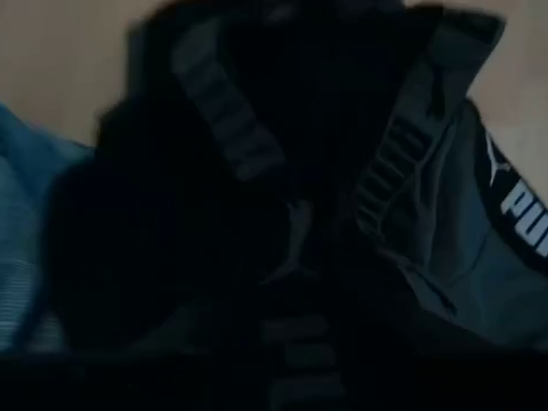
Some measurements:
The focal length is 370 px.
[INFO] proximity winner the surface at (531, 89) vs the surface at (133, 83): The surface at (133, 83)
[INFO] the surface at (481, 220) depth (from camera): 8.7 inches
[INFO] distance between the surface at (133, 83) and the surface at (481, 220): 8.3 inches
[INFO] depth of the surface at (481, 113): 9.2 inches
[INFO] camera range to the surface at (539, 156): 9.5 inches
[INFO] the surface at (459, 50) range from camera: 7.2 inches
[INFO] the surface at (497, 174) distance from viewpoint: 9.0 inches
